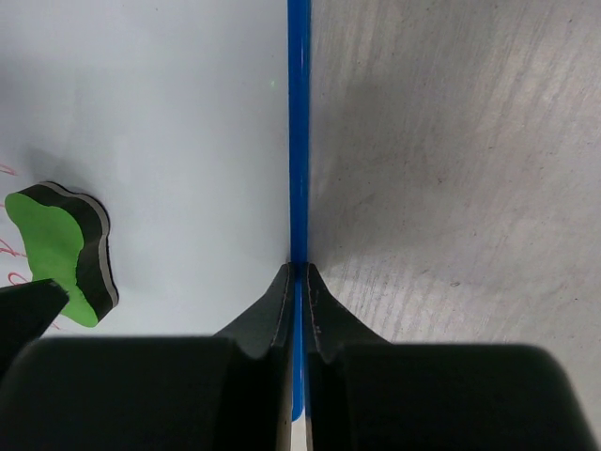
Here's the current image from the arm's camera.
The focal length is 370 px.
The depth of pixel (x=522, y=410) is 30 mm.
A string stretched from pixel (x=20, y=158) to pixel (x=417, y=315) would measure 195 mm.
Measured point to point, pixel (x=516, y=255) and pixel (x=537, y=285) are 15 mm apart.
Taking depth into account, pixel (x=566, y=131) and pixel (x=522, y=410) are 102 mm apart.
